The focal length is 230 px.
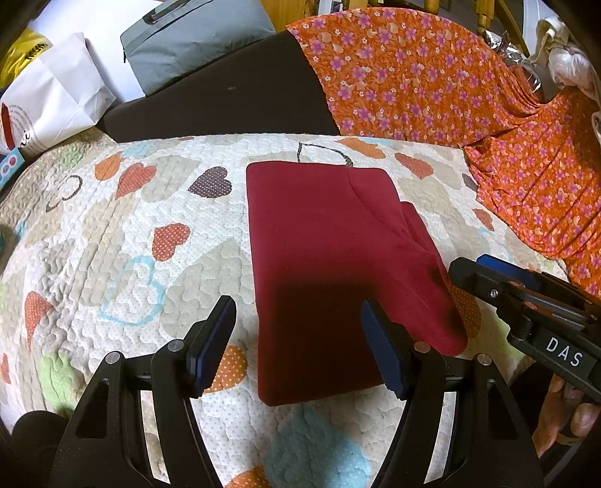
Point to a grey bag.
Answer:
(195,41)

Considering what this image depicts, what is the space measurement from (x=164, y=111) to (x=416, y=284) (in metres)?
0.609

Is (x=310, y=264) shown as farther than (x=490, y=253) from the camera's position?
No

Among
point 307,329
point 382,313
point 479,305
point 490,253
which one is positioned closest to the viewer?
point 382,313

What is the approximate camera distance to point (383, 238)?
19.5 centimetres

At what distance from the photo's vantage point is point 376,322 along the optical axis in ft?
0.303

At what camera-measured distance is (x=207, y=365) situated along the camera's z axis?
0.070 meters

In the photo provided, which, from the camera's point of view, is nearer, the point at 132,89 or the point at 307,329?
the point at 307,329

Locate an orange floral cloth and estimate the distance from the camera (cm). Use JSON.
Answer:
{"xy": [432, 86], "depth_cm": 40.1}

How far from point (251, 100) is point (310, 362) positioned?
20.32 inches

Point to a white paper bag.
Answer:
(53,101)

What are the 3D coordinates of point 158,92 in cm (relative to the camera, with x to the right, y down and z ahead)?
(-34.2, -37.6, 39.7)

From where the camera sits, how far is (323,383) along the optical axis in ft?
0.401

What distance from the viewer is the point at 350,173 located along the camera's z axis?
26.2 cm

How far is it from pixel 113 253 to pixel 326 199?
283 millimetres

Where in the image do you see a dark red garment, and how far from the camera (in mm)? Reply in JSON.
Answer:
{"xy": [331, 270], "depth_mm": 172}

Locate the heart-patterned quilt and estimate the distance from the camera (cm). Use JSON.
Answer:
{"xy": [150, 225], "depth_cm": 27.7}

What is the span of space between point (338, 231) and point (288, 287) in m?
0.069

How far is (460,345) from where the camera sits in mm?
121

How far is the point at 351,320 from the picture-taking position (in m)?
0.146

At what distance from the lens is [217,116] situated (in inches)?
17.95

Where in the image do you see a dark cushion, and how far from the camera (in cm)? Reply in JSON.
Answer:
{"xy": [233, 98], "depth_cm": 43.0}

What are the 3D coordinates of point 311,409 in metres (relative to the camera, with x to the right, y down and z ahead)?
(0.011, 0.133, 0.154)
